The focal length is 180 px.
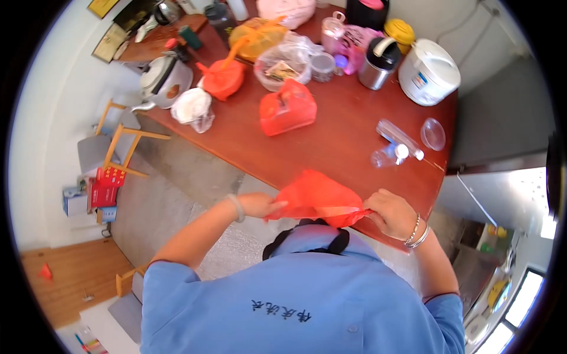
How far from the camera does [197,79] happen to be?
63.6cm

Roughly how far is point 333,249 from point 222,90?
610 mm

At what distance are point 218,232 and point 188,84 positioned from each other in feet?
2.278

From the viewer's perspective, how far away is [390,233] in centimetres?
27.9

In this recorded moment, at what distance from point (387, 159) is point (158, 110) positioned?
1.068 metres

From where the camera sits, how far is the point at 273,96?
507mm

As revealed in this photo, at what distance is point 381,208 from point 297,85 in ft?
1.295

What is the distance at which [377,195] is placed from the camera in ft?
1.024

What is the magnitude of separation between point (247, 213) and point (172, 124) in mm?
669

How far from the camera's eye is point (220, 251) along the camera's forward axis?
1.415 meters

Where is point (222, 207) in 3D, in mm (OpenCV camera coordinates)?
(-125, 59, 341)

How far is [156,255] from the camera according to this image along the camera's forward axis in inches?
9.98

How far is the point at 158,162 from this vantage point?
60.44 inches

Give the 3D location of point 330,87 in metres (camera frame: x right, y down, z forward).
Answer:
(0.163, -0.328, 0.589)

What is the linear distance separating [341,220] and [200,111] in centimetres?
58.9

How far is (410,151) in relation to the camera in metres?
0.528

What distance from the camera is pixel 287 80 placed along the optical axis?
1.558 feet

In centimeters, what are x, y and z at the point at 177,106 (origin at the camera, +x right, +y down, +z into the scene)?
(-43.0, -28.0, 58.5)
